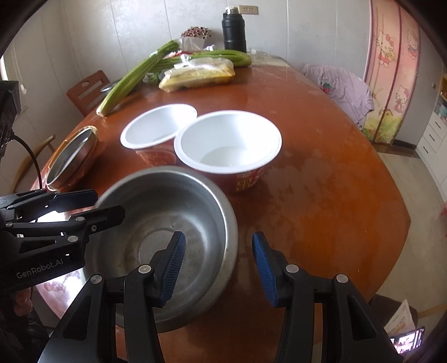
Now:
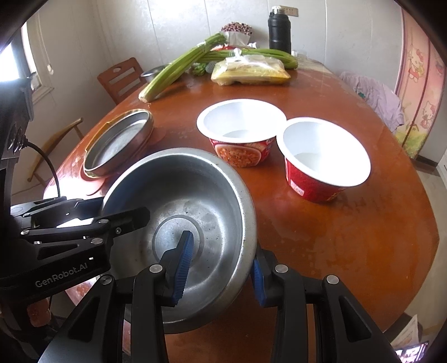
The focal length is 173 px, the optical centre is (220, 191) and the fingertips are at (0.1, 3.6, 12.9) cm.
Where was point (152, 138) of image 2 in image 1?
[96, 151]
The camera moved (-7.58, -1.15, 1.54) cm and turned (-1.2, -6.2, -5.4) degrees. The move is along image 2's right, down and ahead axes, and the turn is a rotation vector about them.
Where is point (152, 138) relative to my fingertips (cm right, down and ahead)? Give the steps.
In image 1: (96, 151)
Lens distortion: too large to triangulate
Depth by eye ≈ 23.3 cm
Right of the camera ≈ -10.0 cm
Down from the camera ≈ -7.8 cm
Offset = (right, down, depth) − fingertips = (-10.0, -7.8, 23.3) − (0.1, 3.6, 12.9) = (-10.1, -11.4, 10.4) cm
Between the fingers? no
